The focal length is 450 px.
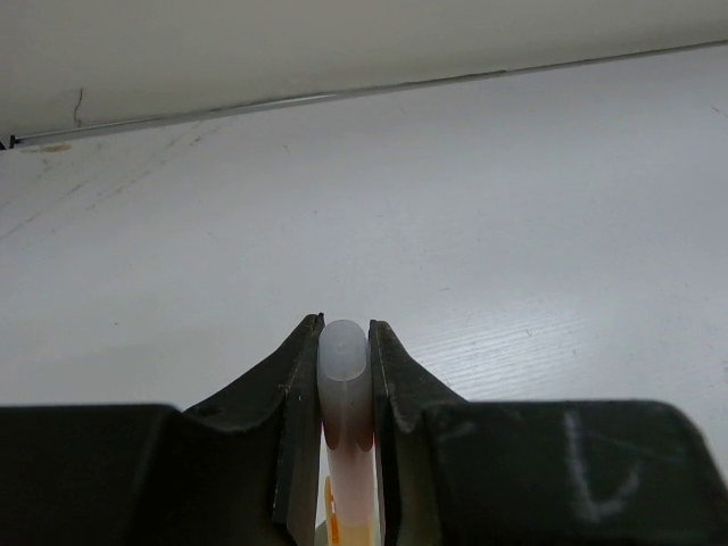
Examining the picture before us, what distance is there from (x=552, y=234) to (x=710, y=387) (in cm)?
18.3

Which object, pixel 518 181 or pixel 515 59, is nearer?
pixel 518 181

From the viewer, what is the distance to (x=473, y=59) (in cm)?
56.0

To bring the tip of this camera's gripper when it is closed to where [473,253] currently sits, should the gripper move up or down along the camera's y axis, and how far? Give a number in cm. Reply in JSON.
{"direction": "up", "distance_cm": 4.1}

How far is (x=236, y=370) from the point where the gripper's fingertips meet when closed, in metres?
0.230

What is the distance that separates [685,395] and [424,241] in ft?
0.828

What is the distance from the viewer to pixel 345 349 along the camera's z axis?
0.119 m

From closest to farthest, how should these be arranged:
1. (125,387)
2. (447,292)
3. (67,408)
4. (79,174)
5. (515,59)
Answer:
(67,408), (125,387), (447,292), (79,174), (515,59)

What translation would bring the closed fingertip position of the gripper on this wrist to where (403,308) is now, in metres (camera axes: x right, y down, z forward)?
(0.037, 0.009, 0.237)

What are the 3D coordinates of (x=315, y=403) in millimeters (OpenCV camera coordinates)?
(-12, 29, 103)

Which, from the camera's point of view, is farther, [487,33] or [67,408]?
[487,33]

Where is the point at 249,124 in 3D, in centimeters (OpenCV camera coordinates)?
(-13.0, -17.1, 49.0)

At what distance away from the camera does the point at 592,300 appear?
0.402m

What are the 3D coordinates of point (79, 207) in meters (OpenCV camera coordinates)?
(-0.275, -0.069, 0.421)

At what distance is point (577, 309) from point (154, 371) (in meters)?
0.361

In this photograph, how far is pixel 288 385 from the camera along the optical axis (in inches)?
3.51

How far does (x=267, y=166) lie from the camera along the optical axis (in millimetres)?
461

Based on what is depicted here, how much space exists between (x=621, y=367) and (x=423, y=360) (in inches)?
6.60

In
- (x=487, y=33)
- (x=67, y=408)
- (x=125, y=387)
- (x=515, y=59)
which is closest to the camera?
(x=67, y=408)

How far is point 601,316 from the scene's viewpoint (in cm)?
39.4

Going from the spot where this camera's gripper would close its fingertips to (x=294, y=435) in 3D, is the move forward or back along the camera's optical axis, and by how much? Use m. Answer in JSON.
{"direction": "back", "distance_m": 0.076}

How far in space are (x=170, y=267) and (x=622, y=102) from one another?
559 millimetres

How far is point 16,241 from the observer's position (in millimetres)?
398

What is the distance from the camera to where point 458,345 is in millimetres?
373

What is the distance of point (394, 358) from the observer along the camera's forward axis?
0.105 metres

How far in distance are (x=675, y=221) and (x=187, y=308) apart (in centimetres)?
48.5

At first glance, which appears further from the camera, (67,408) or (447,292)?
(447,292)
